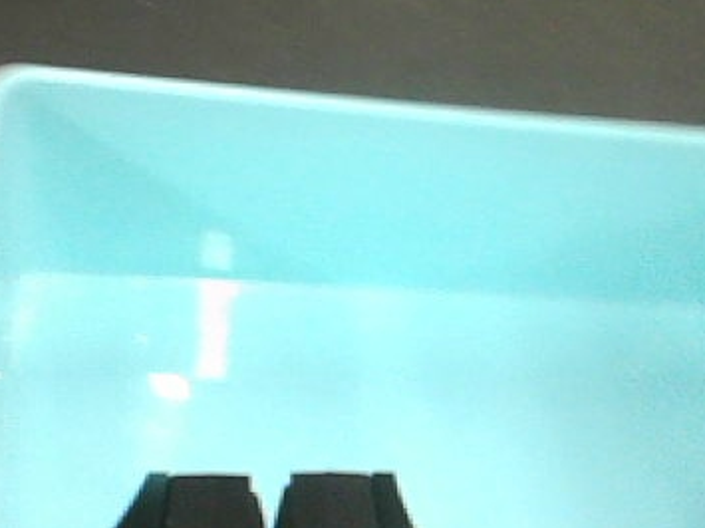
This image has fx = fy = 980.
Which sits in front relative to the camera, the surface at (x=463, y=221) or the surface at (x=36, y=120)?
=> surface at (x=36, y=120)
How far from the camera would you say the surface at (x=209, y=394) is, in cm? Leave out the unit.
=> 35.1
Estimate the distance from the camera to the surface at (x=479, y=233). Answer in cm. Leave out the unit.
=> 37.4
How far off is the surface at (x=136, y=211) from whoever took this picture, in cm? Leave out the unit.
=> 33.5
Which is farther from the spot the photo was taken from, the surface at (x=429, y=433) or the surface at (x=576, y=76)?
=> surface at (x=576, y=76)
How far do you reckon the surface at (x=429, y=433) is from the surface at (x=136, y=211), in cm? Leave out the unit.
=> 13.6
